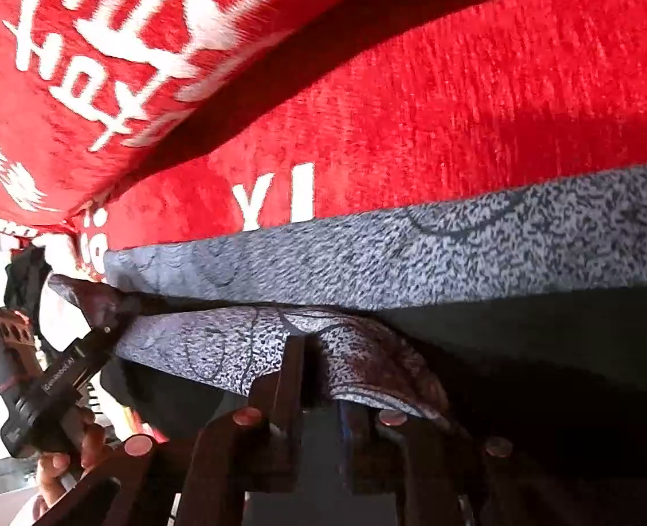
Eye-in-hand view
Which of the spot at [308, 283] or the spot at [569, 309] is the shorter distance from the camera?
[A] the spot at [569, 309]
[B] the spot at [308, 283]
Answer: [A]
